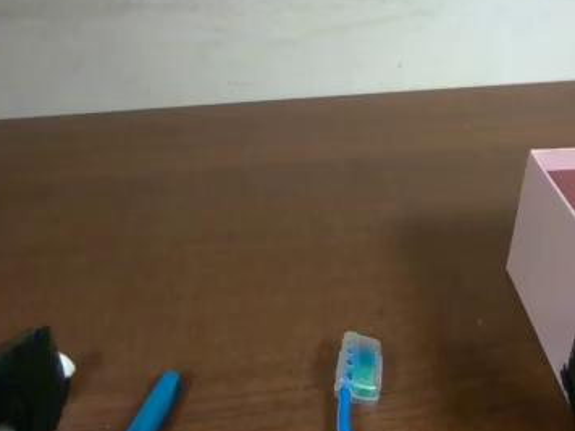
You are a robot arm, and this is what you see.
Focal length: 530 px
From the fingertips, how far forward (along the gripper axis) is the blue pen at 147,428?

About 9.9 centimeters, forward only.

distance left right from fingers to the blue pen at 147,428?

Should be 8.2 centimeters to the left.

